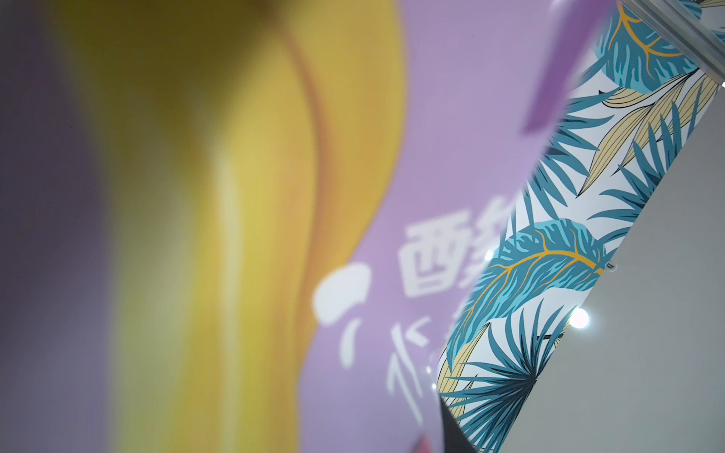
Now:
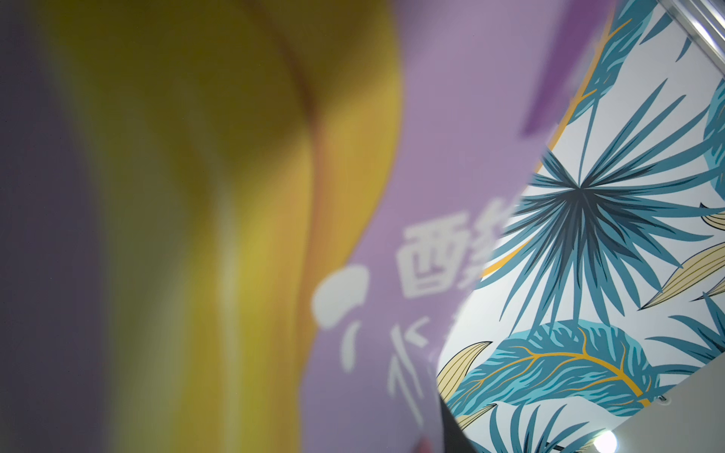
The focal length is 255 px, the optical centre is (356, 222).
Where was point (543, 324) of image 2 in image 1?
[507, 238]
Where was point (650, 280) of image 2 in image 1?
[579, 169]
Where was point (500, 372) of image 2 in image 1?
[485, 294]
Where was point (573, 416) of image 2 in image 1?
[551, 306]
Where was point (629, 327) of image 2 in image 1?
[573, 214]
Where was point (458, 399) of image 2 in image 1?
[458, 332]
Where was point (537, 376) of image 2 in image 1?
[515, 284]
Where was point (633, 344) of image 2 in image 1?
[579, 227]
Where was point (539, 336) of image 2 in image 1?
[507, 250]
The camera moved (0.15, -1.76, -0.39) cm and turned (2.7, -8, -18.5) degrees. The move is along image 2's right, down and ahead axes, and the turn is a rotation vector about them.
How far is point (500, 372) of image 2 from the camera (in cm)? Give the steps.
In image 1: (485, 294)
Lens distortion: small, but non-square pixels can throw off triangulation
Depth by eye: about 59.3 cm
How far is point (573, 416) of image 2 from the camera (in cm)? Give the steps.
In image 1: (551, 306)
Lens distortion: small, but non-square pixels can throw off triangulation
Depth by eye: about 61.1 cm
